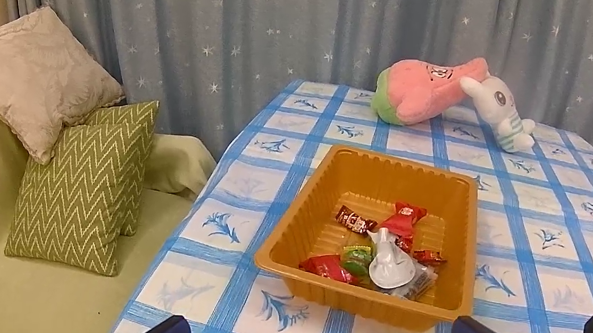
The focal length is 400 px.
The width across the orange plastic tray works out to 8.5 inches.
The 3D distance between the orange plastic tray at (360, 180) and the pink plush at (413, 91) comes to 10.6 inches.
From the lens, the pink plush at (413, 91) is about 28.4 inches away.
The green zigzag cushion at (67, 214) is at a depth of 32.3 inches.
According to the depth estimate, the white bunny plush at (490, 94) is 27.0 inches from the camera.
